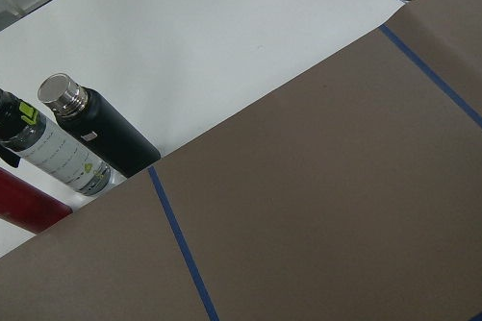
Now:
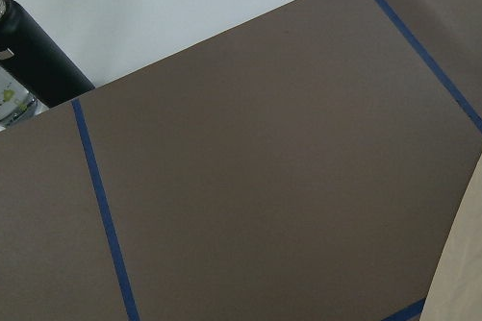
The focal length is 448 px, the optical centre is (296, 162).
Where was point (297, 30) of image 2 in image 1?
[334, 84]
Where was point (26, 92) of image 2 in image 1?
[100, 163]
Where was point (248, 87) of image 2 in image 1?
[298, 140]
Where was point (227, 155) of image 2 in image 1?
[288, 202]
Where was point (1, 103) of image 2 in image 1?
[80, 175]
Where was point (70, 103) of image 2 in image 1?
[147, 172]
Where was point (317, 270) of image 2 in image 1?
[382, 297]
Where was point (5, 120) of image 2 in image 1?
[84, 189]
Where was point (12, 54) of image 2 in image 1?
[95, 135]
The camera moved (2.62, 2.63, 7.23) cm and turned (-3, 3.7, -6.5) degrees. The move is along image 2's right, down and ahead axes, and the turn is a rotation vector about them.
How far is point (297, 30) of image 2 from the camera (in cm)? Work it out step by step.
Same point in image 1: (334, 84)
Lens distortion: small
Without the rotation = (334, 84) rotated by (3, -3.7, 6.5) degrees = (315, 63)
Disparity in y = 63 − 30 = 33 px
Pixels from centre = 63 − 162 = -99 px
Depth = (focal length × move down − pixels from centre × move ahead) ÷ disparity = (448 × 2.63 − (-99) × 7.23) ÷ 33 = (1178.24 − (-715.77)) ÷ 33 = 1894.01 ÷ 33 = 57.4 cm
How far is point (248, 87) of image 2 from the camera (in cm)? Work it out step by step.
Same point in image 1: (298, 140)
Lens distortion: small
Without the rotation = (298, 140) rotated by (3, -3.7, 6.5) degrees = (273, 115)
Disparity in y = 115 − 87 = 28 px
Pixels from centre = 115 − 162 = -47 px
Depth = (focal length × move down − pixels from centre × move ahead) ÷ disparity = (448 × 2.63 − (-47) × 7.23) ÷ 28 = (1178.24 − (-339.81)) ÷ 28 = 1518.05 ÷ 28 = 54.2 cm
